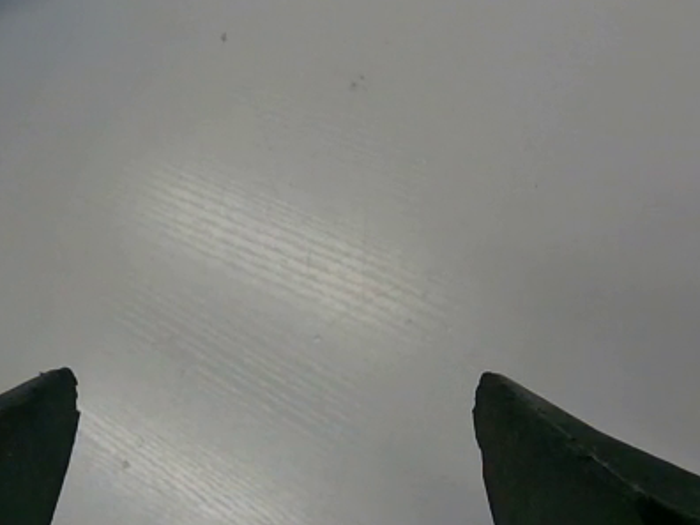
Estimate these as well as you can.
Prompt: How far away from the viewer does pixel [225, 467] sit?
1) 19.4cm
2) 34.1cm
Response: 2) 34.1cm

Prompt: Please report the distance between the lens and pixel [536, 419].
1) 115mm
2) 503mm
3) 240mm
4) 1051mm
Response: 1) 115mm

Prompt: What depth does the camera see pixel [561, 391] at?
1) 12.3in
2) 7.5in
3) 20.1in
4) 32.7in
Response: 1) 12.3in

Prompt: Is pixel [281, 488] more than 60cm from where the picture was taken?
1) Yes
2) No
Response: 2) No

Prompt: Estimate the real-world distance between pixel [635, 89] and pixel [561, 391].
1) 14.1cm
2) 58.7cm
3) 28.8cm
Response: 1) 14.1cm

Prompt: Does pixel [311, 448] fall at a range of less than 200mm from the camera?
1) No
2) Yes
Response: 1) No

